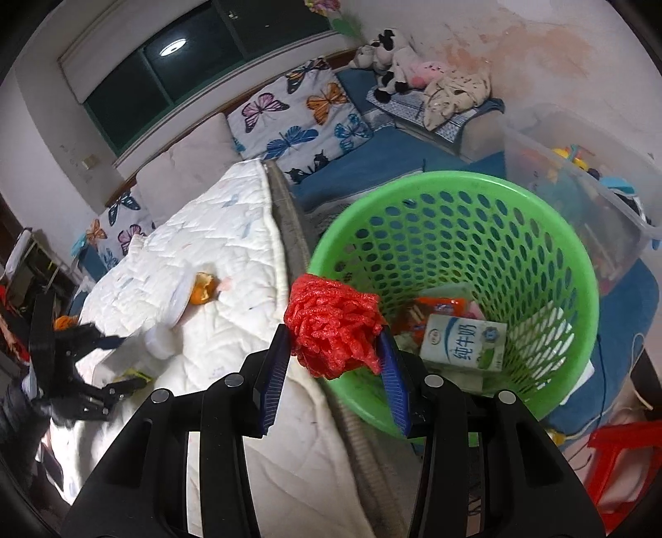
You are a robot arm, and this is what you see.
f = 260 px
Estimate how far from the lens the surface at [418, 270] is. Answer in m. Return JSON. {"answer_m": 0.358}
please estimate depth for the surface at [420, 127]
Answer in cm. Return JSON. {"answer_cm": 85.6}
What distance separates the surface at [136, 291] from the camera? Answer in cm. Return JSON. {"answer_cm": 38.4}
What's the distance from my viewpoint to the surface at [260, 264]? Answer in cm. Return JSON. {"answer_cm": 28.0}
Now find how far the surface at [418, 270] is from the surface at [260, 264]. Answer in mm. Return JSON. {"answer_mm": 221}
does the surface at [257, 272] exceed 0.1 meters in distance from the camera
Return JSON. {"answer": true}
